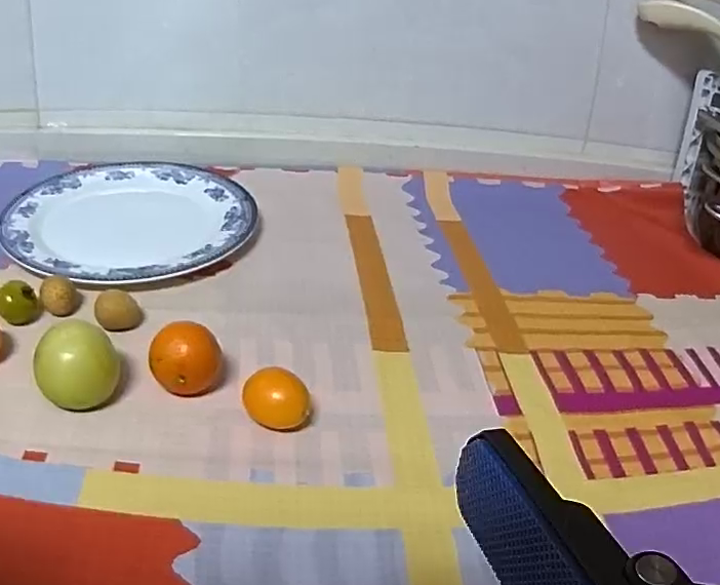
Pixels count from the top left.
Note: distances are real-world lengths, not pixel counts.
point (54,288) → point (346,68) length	35 cm
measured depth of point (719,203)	56 cm
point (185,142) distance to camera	59 cm
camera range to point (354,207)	58 cm
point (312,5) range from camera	55 cm
